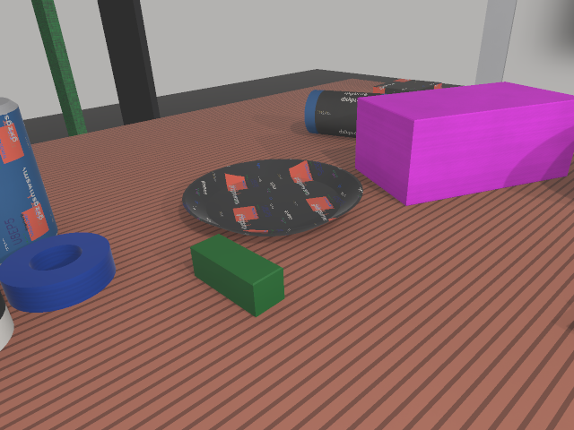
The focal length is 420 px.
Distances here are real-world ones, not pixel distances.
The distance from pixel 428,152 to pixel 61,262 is 29.6 cm.
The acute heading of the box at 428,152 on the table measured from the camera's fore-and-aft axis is 74°.
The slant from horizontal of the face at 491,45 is 90°.
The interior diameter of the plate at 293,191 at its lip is 15.4 cm.
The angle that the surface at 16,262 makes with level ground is 0°.
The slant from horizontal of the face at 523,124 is 90°.
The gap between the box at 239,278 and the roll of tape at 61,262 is 5.7 cm.
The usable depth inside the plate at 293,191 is 1.2 cm.
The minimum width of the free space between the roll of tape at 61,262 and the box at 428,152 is 24.1 cm.
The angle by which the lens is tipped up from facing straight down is 63°.
